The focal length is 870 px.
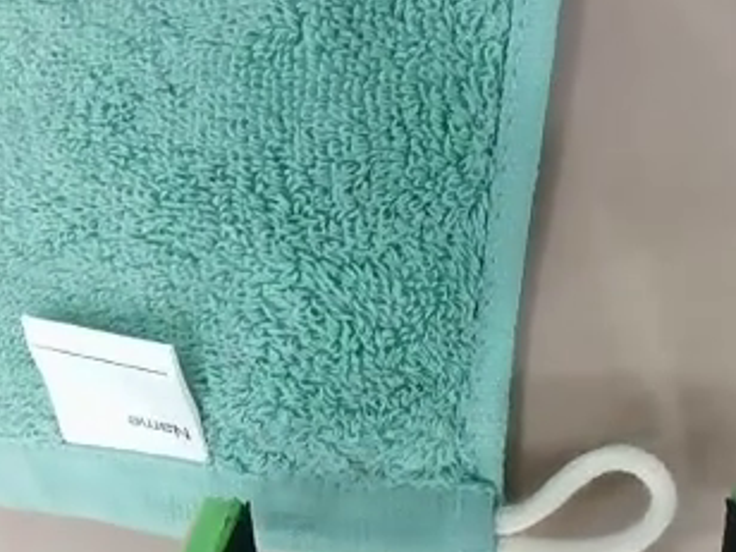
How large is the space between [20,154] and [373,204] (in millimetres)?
64

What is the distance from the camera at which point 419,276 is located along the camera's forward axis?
0.140 meters

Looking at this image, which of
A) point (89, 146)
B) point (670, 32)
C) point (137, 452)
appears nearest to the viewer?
point (670, 32)

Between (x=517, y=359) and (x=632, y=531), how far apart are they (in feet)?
0.127

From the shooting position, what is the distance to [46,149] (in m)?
0.143

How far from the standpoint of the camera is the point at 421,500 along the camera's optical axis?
0.154 metres

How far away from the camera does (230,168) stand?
0.454 feet

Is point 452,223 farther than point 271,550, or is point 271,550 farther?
point 271,550

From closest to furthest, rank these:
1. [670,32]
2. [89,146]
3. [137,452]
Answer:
[670,32]
[89,146]
[137,452]

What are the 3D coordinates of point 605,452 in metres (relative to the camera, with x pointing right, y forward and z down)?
(0.040, 0.143, 0.031)

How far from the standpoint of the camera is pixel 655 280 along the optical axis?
0.134 metres

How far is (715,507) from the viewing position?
0.484 feet

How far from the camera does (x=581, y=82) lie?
12.6cm

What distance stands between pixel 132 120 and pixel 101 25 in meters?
0.017

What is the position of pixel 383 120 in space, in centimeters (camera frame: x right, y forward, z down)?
(0.2, 13.1, -2.4)

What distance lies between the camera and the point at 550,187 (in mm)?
132

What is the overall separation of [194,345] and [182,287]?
0.036 ft

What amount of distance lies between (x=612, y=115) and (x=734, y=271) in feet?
0.108

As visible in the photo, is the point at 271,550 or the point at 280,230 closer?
the point at 280,230

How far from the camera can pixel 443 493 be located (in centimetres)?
15.3

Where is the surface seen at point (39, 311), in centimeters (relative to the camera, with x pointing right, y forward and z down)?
(-6.2, 15.5, 0.7)

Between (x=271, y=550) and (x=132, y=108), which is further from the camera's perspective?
(x=271, y=550)

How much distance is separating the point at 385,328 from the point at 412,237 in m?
0.016
